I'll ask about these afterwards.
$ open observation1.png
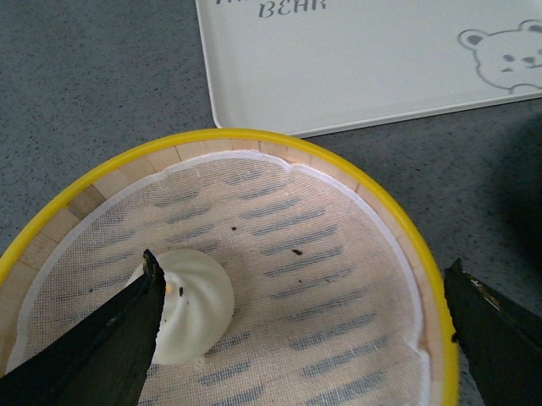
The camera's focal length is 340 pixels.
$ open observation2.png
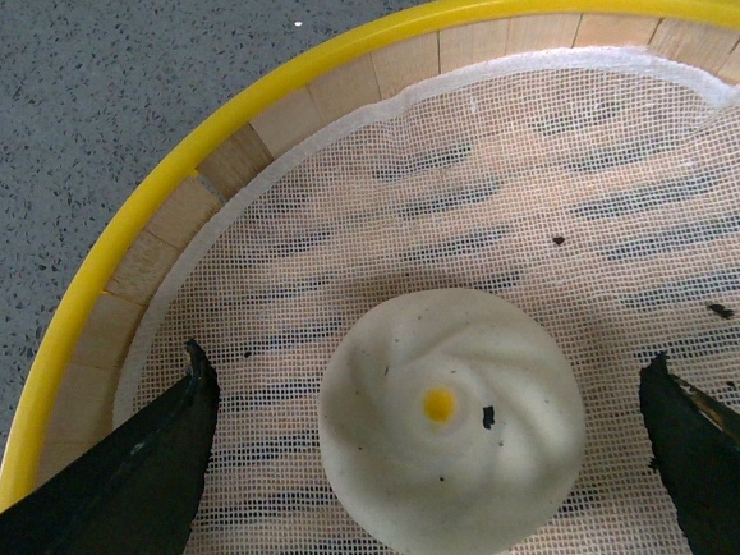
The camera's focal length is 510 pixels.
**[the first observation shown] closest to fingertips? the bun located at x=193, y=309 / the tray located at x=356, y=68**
It's the bun.

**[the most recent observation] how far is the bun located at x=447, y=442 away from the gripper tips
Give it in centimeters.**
Looks like 1.3 centimetres.

